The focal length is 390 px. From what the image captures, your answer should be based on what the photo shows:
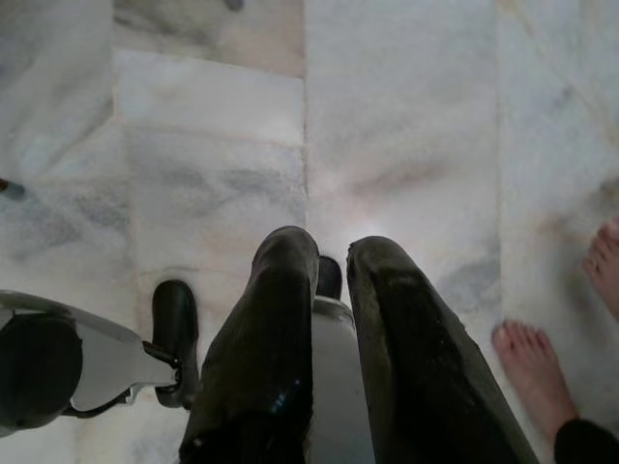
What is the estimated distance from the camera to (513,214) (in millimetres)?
668

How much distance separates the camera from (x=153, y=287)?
64.5cm

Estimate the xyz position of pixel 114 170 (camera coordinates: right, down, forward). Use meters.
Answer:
(-0.320, -0.095, 0.646)

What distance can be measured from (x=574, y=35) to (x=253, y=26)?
558 millimetres

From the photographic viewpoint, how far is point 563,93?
2.222ft

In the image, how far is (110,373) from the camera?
0.37 metres

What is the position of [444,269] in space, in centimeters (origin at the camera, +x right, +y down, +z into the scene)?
(23.2, 7.0, 66.2)

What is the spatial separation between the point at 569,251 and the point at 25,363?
763 millimetres

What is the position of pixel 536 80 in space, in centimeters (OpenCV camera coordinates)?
(39.9, -25.7, 67.6)

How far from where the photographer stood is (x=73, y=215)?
644mm

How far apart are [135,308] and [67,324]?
13.81 inches

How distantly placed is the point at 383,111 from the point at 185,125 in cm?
33.4

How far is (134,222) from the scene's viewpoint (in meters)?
0.65

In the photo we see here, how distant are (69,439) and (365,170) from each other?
66.0 cm

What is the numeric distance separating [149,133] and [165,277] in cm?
24.1

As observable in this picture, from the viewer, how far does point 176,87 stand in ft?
2.14

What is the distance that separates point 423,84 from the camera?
0.67 metres

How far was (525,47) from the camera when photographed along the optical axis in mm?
676
